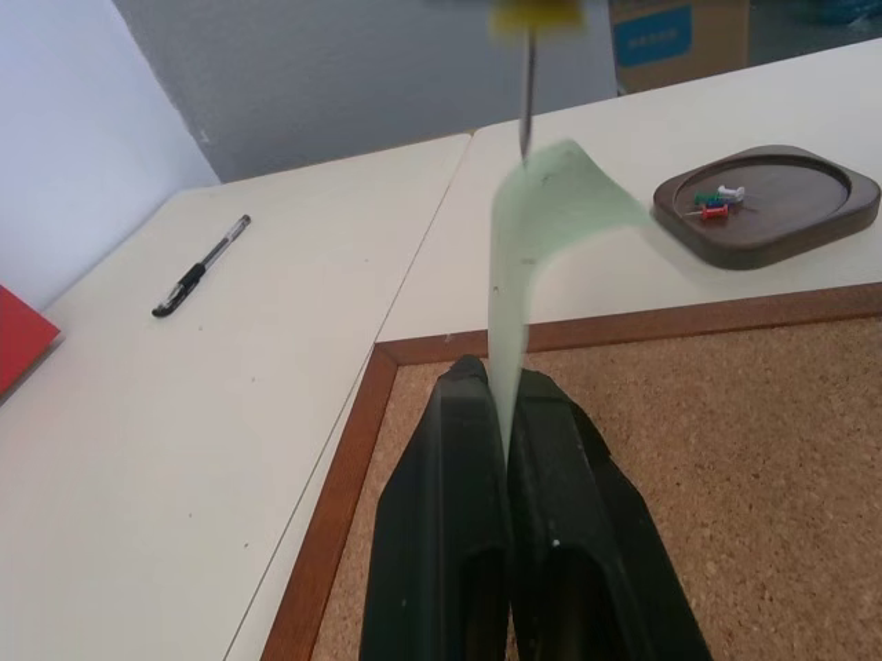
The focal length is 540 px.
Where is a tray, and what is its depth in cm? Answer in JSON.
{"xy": [772, 207], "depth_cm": 28.0}
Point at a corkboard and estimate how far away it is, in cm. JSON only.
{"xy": [772, 470], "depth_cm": 17.5}
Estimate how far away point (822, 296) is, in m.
0.219
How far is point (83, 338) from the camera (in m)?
0.461
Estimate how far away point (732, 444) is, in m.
0.186
